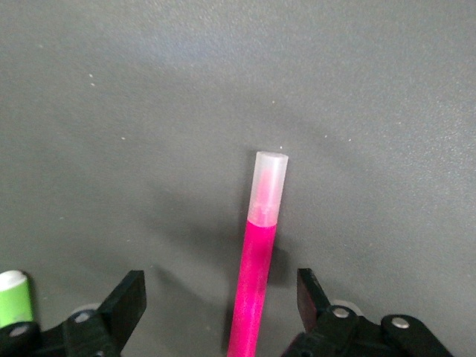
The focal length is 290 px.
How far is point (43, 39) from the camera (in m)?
0.136
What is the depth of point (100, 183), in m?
0.151
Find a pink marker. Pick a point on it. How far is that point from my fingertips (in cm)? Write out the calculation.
Where the fingertips would meet: at (222, 290), depth ~ 16.4 cm
Pink marker: at (270, 165), depth ~ 13.6 cm
Ahead = object depth - fingertip depth = 13.6 - 16.4 = -2.8 cm
Right of the fingertips ~ 2.4 cm
Down from the fingertips ~ -7.0 cm
Straight-line distance = sqrt(ahead**2 + right**2 + down**2) = sqrt((-2.8)**2 + 2.4**2 + (-7.0)**2) = 7.9 cm
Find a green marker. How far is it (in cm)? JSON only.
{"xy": [15, 303], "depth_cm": 16.5}
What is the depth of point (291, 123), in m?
0.135
